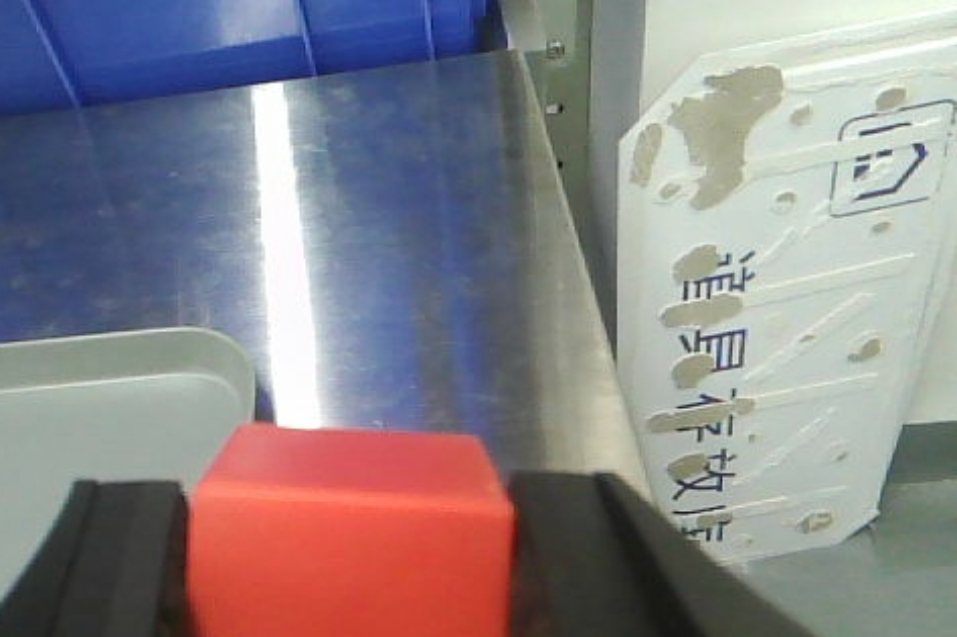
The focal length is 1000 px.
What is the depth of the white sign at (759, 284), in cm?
97.5
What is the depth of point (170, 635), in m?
0.093
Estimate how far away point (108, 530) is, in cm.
9.9
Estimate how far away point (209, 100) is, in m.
0.536
